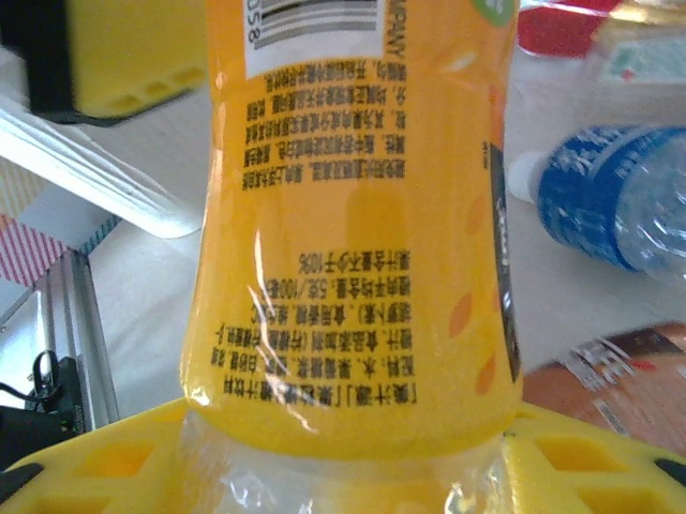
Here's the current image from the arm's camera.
Q: Looking at this photo, what's the depth of the spot at pixel column 479, row 96 (centimetres)? Use a full sentence.
A: The z-distance from the camera to the spot at pixel column 479, row 96 is 5.8 centimeters.
Q: How far does the spot at pixel column 107, row 165 lie from the point of view of this shot (centimetres)? Use a full sentence.
A: The spot at pixel column 107, row 165 lies at roughly 35.3 centimeters from the camera.
Q: The spot at pixel column 318, row 91 is how far from the camera (centimetres)? Use a full sentence.
A: The spot at pixel column 318, row 91 has a depth from the camera of 5.7 centimeters.
Q: What's the depth of the spot at pixel column 19, row 211 in this frame (centimetres)? Use a full sentence.
A: The spot at pixel column 19, row 211 sits 54.8 centimeters from the camera.
Q: Kindly provide the distance between the spot at pixel column 107, row 165 and the spot at pixel column 54, row 137. Answer in centimetres. Use a full sentence.
A: Taking depth into account, the spot at pixel column 107, row 165 and the spot at pixel column 54, row 137 are 4.3 centimeters apart.
Q: How far from the spot at pixel column 19, row 211 is the spot at pixel column 318, row 91 (centimetres)? Use a full sentence.
A: Taking depth into account, the spot at pixel column 318, row 91 and the spot at pixel column 19, row 211 are 64.4 centimeters apart.
